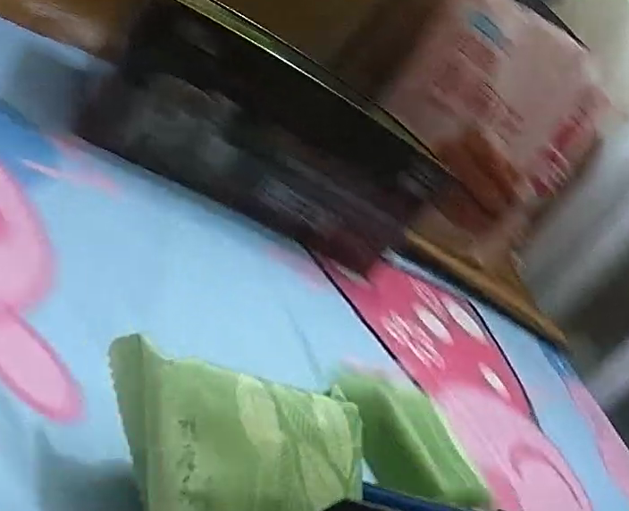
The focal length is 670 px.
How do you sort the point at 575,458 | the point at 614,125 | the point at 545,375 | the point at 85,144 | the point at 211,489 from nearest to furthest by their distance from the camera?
1. the point at 211,489
2. the point at 85,144
3. the point at 575,458
4. the point at 545,375
5. the point at 614,125

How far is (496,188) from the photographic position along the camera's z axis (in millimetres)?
566

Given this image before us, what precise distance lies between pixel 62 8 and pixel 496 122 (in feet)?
1.165

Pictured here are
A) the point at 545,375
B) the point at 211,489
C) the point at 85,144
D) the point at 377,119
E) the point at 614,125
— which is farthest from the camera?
the point at 614,125

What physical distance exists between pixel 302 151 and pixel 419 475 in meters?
0.181

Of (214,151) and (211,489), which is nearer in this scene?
(211,489)

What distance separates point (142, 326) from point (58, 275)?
0.034 m

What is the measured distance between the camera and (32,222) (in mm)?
225

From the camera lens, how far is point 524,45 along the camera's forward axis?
0.542 metres

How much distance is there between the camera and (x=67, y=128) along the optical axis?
1.012 ft

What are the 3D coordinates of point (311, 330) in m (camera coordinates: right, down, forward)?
(-0.001, 0.034, 0.302)

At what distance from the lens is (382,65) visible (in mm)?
562

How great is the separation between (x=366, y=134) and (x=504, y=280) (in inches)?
14.58

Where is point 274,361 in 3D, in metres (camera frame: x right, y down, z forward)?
(-0.016, 0.042, 0.258)

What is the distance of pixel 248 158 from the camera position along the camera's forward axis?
340mm

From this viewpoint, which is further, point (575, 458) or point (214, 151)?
point (575, 458)

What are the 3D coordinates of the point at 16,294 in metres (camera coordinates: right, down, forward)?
(-0.092, 0.010, 0.190)

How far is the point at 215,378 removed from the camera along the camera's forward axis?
0.486 feet

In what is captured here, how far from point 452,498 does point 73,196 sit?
0.627 ft

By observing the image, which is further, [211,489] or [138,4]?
[138,4]

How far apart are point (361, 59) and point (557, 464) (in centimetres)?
36.5

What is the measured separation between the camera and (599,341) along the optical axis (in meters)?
0.756

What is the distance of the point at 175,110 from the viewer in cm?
31.5
